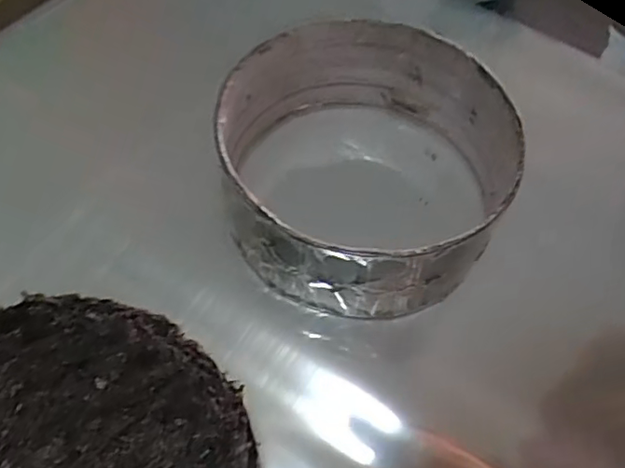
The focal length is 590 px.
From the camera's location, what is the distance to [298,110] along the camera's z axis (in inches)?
20.19

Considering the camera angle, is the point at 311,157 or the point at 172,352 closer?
the point at 172,352

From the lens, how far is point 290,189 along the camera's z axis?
0.582 metres

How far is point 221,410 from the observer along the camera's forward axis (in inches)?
11.67

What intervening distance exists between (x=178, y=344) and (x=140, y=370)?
23mm

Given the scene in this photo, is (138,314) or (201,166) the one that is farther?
(201,166)

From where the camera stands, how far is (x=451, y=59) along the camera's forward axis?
0.452 metres

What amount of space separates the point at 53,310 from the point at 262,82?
0.769 feet

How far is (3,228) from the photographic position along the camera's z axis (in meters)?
0.558

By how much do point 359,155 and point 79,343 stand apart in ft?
1.114

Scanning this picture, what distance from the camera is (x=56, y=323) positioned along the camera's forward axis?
311 millimetres

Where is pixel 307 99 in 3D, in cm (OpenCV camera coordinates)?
(-0.4, -11.5, 50.6)

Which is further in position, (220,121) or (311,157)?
(311,157)

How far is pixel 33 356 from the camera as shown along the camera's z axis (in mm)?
306

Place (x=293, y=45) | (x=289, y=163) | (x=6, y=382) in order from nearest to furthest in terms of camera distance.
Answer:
(x=6, y=382)
(x=293, y=45)
(x=289, y=163)

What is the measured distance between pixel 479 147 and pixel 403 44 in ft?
0.335

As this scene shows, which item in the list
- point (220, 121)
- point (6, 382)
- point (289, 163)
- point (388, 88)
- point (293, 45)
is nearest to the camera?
point (6, 382)

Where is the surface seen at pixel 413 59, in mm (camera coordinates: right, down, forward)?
(82, -141, 476)

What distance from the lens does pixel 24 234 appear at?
56.2cm

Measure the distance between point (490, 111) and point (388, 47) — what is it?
9.9 centimetres

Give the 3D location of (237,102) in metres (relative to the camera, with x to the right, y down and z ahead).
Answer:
(-0.055, -0.096, 0.433)

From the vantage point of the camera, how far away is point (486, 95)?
17.33 inches

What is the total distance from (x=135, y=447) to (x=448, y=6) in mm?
537
